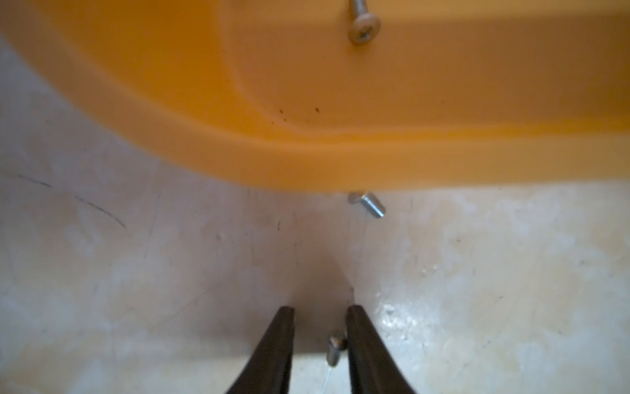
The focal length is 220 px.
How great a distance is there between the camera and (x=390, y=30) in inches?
3.35

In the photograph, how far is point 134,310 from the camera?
0.097m

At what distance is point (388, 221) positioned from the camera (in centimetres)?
9.5

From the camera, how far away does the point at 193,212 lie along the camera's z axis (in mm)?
94

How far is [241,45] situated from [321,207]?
0.067 meters

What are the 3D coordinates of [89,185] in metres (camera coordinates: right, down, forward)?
(-0.096, -0.003, 0.092)

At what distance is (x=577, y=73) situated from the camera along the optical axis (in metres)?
0.087

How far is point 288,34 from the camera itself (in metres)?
0.085

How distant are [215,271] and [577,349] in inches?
6.61

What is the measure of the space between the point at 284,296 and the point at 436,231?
71 mm

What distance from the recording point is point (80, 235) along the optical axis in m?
0.094

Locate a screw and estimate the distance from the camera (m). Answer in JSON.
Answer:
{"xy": [336, 348], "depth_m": 0.099}

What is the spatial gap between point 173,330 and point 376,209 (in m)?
0.102

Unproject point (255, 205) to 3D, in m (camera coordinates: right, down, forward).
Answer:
(-0.027, 0.004, 0.094)

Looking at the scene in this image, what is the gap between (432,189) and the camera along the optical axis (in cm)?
9.5
